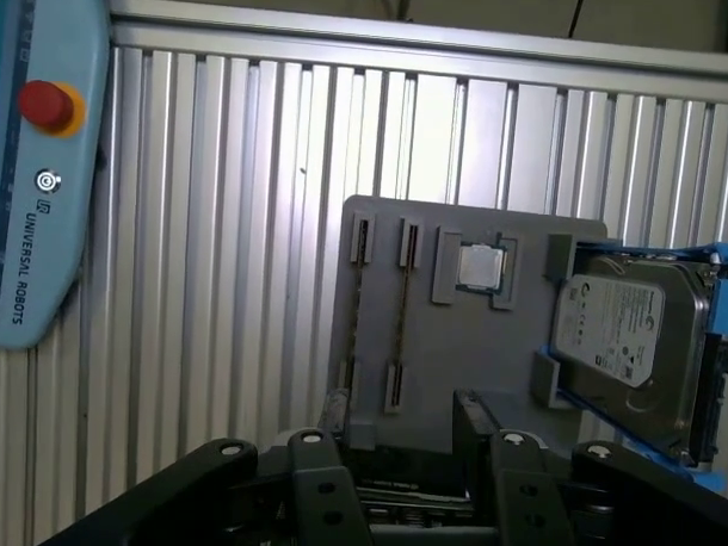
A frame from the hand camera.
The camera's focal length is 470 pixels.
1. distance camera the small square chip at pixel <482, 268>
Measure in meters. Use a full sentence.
The z-distance from the camera to the small square chip at pixel <482, 268> is 0.354 meters.
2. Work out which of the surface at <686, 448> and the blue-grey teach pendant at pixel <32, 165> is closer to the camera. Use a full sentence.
Between the surface at <686, 448> and the blue-grey teach pendant at pixel <32, 165>, the one that comes first in depth is the surface at <686, 448>.
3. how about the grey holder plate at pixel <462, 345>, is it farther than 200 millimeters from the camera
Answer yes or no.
Yes.
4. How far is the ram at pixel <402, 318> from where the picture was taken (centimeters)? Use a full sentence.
The ram at pixel <402, 318> appears at a camera distance of 35.9 centimeters.
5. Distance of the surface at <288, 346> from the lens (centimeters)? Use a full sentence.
The camera is separated from the surface at <288, 346> by 37.3 centimeters.
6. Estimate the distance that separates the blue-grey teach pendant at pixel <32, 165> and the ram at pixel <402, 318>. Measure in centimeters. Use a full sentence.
The 3D distance between the blue-grey teach pendant at pixel <32, 165> and the ram at pixel <402, 318> comes to 28.3 centimeters.
